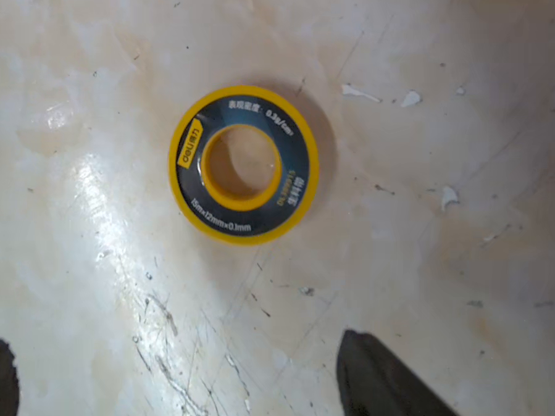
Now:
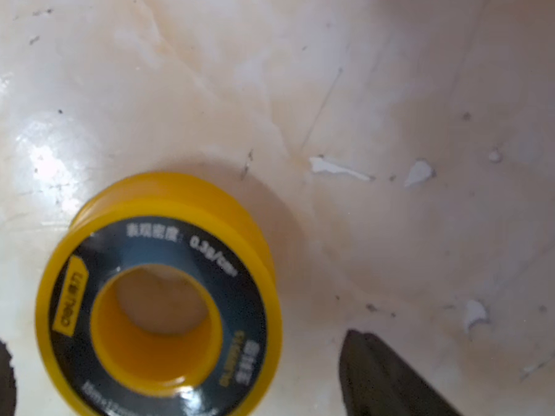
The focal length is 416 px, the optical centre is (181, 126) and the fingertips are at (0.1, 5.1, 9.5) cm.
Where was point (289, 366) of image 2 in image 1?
[321, 221]
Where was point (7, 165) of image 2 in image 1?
[150, 78]
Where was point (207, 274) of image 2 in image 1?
[275, 133]
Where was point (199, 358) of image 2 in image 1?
[264, 191]
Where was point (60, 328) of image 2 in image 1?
[182, 163]
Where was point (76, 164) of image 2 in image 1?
[193, 80]
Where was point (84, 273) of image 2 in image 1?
[200, 128]
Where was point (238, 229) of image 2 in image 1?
[295, 110]
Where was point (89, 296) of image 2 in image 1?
[201, 143]
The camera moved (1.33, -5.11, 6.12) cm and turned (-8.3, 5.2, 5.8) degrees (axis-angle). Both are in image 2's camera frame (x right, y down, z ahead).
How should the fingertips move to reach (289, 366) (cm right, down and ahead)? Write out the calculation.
Same point in image 1: (321, 221)
Lens distortion: small
With the camera's turn undone = (321, 221) rotated by (8.3, -5.2, -5.8) degrees = (283, 146)
Disparity in y = 146 - 366 = -220 px
Pixels from centre = 146 - 126 = 20 px
Depth = (focal length * move down - pixels from centre * move ahead) / disparity = (416 * (-5.11) - 20 * 6.12) / (-220) = (-2125.76 - 122.4) / (-220) = -2248.16 / (-220) = 10.2 cm
Right of the camera ≈ 2.7 cm
Down from the camera ≈ 5.5 cm
From the fingertips = (right, down, depth) - fingertips = (2.7, 5.5, 10.2) - (0.1, 5.1, 9.5) = (2.6, 0.4, 0.7) cm
Between the fingers? maybe
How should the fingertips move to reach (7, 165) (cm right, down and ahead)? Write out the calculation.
Same point in image 1: (150, 78)
Lens distortion: small
With the camera's turn undone = (150, 78) rotated by (8.3, -5.2, -5.8) degrees = (102, 20)
Disparity in y = 20 - 165 = -145 px
Pixels from centre = 20 - 126 = -106 px
Depth = (focal length * move down - pixels from centre * move ahead) / disparity = (416 * (-5.11) - (-106) * 6.12) / (-145) = (-2125.76 - (-648.72)) / (-145) = -1477.04 / (-145) = 10.2 cm
Right of the camera = (x - centre x) * depth / focal length = (7 - 181) * 10.2 / 416 = -4.3 cm
Down from the camera = (y - centre y) * depth / focal length = (165 - 126) * 10.2 / 416 = 1.0 cm
From the fingertips = (right, down, depth) - fingertips = (-4.3, 1.0, 10.2) - (0.1, 5.1, 9.5) = (-4.4, -4.1, 0.7) cm
Between the fingers? no
